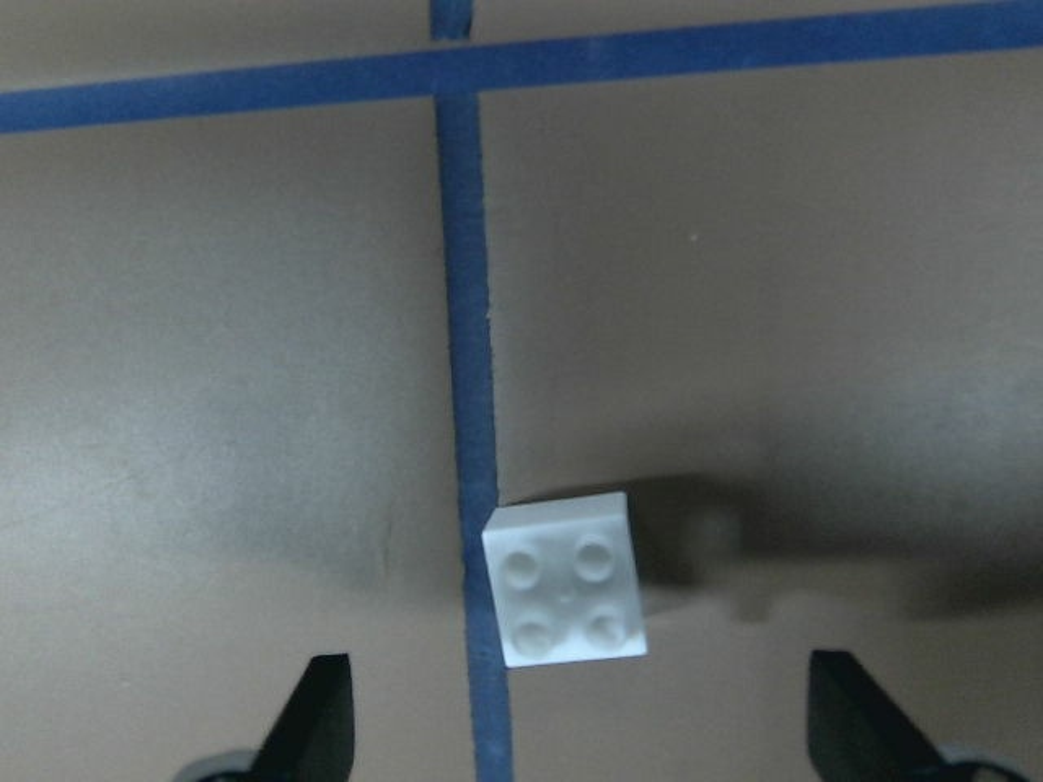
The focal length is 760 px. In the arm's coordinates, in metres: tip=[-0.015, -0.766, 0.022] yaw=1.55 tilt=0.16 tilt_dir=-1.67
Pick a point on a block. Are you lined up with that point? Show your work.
Block: pixel (559, 557)
Where the gripper would land: (586, 654)
Offset right in the picture ≈ -0.005 m
Offset up in the picture ≈ 0.021 m
Picture right, in the arm's axes = (cos(yaw), sin(yaw)) = (cos(1.55), sin(1.55)) = (0.021, 1.000)
Picture up, in the arm's axes = (-sin(yaw), cos(yaw)) = (-1.000, 0.021)
Move = offset right · picture right + offset up · picture up = -0.005 · (0.021, 1.000) + 0.021 · (-1.000, 0.021) = (-0.021, -0.005) m
New position = tip + move = (-0.015, -0.766) + (-0.021, -0.005) = (-0.036, -0.771) m
Distance to move = √((-0.021)² + (-0.005)²) = 0.022 m
Lined up (within 0.02 m)? 0.022 ≥ 0.02, so no
